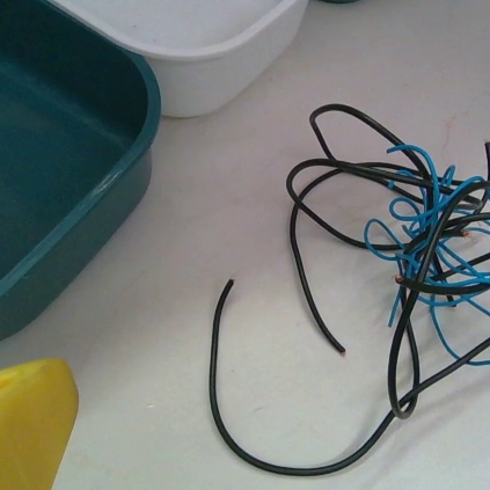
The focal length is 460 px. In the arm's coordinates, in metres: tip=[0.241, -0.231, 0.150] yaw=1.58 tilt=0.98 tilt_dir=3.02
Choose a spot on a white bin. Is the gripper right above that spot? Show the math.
White bin: pixel (242, 73)
Where the gripper would land: (248, 429)
Gap right in the image ≈ -0.015 m
Gap up in the image ≈ 0.184 m
Image right, in the arm's axes = (cos(yaw), sin(yaw)) = (cos(1.58), sin(1.58)) = (-0.009, 1.000)
Image up, in the arm's axes = (-sin(yaw), cos(yaw)) = (-1.000, -0.009)
Move = gap right × image right + gap up × image up = -0.015 × (-0.009, 1.000) + 0.184 × (-1.000, -0.009) = (-0.184, -0.017) m
Goal = tip + move = (0.241, -0.231) + (-0.184, -0.017) = (0.057, -0.248) m
Length of the move = √((-0.184)² + (-0.017)²) = 0.185 m
Lined up (within 0.02 m)? 0.185 ≥ 0.02, so no
